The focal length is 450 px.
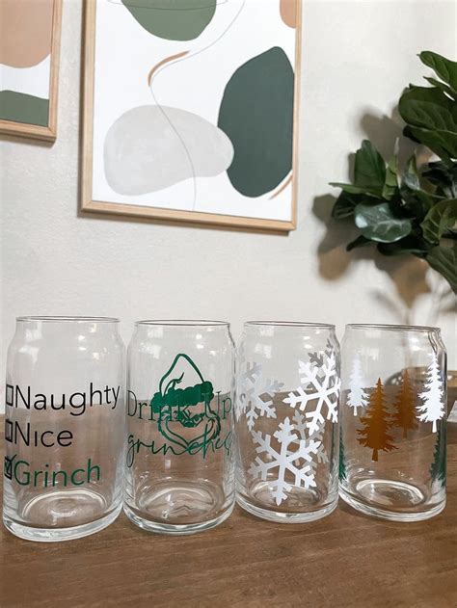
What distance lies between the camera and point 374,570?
35 cm

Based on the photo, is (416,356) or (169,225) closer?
(416,356)

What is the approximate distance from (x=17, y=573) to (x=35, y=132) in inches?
33.0

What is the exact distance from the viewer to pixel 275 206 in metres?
1.12

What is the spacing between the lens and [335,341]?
1.48ft

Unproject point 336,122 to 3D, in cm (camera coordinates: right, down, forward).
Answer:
(30, -50, 124)

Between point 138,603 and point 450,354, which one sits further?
point 450,354

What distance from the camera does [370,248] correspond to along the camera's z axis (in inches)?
50.5

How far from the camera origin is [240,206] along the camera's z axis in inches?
42.9

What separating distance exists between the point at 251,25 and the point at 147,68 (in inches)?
11.7

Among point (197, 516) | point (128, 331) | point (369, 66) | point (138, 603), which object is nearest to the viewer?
point (138, 603)

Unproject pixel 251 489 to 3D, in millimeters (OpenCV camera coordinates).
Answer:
(22, 181, 442)

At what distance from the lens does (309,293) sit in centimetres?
120

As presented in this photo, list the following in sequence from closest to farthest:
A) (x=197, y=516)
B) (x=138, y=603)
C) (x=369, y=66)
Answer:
(x=138, y=603) < (x=197, y=516) < (x=369, y=66)

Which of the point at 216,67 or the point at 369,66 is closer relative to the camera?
the point at 216,67

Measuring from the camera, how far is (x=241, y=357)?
46 cm

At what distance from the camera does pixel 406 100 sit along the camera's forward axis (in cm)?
112

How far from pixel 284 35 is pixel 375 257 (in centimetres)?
63

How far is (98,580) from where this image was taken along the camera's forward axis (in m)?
0.33

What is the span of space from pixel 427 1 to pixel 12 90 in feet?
4.02

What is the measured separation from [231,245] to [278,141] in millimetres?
286

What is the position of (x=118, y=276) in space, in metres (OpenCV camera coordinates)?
(-0.25, -0.06, 1.01)

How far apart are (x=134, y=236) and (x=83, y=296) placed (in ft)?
0.57
